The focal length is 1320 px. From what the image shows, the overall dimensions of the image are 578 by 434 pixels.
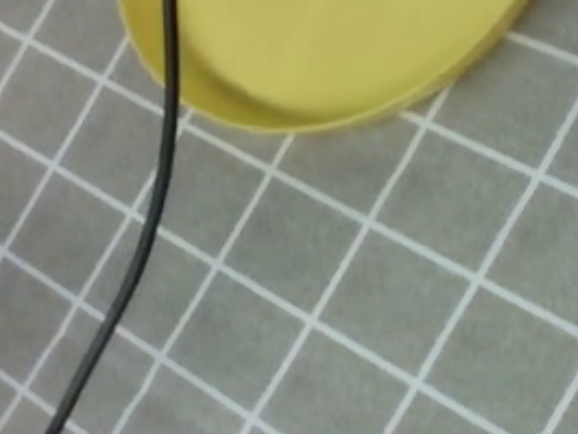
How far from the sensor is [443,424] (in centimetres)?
41.4

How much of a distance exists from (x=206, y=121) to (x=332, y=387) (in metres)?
0.121

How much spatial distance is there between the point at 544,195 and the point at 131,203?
0.167 meters

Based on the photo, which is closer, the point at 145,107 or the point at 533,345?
the point at 533,345

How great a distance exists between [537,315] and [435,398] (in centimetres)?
4.3

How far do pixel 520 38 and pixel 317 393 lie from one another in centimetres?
13.7

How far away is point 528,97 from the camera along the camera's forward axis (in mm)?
434

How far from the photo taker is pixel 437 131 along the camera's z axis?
449 millimetres

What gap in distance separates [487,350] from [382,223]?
0.062m

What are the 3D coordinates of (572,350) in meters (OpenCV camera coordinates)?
(0.087, 0.040, 0.399)

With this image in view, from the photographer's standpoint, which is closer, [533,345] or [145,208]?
[533,345]

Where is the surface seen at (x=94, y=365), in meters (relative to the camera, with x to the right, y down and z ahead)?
(-0.071, 0.055, 0.495)

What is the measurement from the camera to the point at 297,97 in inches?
18.97

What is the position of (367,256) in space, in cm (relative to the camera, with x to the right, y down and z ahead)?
(2.6, 1.3, 44.9)

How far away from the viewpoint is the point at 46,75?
1.822ft

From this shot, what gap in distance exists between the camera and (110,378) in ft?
1.608

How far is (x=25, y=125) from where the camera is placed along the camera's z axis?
1.813 feet

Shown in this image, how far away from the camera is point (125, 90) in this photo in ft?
1.740

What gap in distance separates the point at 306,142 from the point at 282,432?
10.5cm

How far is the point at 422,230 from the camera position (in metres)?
0.440
